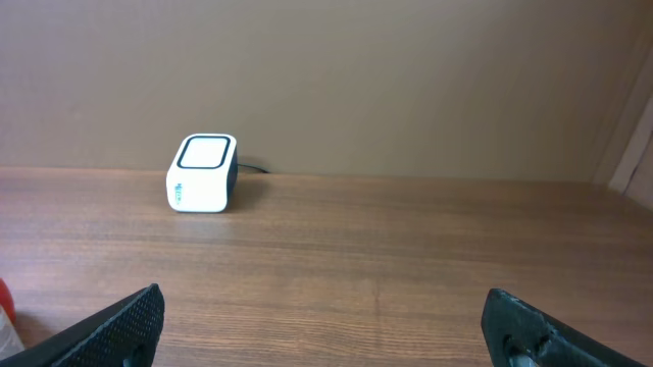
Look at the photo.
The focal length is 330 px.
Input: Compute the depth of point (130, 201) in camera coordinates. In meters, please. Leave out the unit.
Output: 0.528
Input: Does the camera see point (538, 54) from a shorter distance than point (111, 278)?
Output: no
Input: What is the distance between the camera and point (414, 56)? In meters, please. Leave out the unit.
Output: 0.560
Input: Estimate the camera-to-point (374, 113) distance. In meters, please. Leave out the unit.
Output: 0.601
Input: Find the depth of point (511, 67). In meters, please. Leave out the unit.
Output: 0.565
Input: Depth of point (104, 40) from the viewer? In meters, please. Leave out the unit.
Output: 0.552
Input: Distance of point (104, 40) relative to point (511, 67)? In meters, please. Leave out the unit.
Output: 0.694
